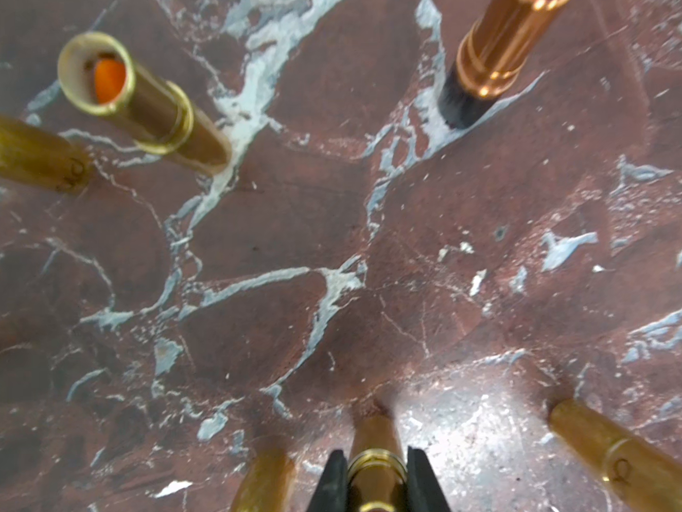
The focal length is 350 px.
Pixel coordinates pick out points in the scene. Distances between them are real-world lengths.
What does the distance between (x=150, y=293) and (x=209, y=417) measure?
0.170ft

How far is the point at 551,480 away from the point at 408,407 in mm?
67

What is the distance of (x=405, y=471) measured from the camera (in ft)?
0.307

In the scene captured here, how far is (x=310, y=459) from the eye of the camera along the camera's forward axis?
0.457ft

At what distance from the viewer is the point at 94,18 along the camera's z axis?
0.481ft

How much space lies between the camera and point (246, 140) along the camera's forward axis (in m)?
0.142

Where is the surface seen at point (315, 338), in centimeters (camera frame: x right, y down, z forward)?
(-0.9, 3.1, 14.0)

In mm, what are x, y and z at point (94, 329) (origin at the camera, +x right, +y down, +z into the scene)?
(-95, 27, 145)

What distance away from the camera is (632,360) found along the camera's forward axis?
0.132 metres

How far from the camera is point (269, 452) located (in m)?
0.139

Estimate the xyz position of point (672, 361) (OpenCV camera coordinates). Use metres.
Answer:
(0.141, 0.042, 0.131)

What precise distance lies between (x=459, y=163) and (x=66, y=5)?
163 millimetres

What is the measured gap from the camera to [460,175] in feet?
0.450

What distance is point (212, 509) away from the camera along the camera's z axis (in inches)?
5.57

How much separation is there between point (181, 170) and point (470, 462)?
0.160m

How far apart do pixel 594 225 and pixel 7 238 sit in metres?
0.233

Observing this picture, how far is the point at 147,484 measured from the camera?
0.143 metres

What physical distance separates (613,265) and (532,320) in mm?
40
